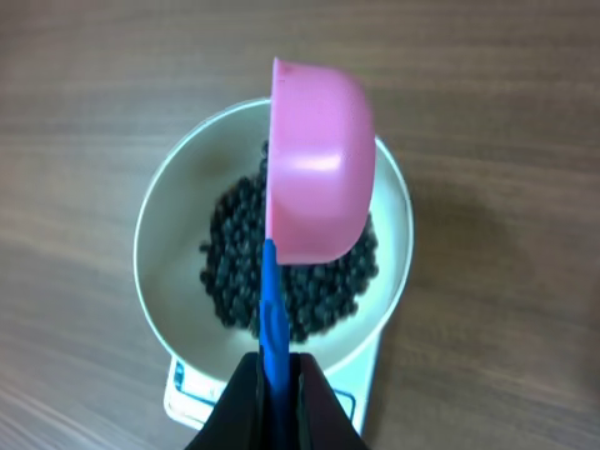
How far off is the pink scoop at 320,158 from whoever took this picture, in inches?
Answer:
4.6 inches.
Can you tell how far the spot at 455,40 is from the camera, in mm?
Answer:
328 millimetres.
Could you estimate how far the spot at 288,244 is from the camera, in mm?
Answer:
122 millimetres.
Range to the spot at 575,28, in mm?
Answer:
302 millimetres.
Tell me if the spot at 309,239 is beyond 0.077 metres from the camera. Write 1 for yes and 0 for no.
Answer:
1
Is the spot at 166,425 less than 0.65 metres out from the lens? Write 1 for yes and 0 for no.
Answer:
1
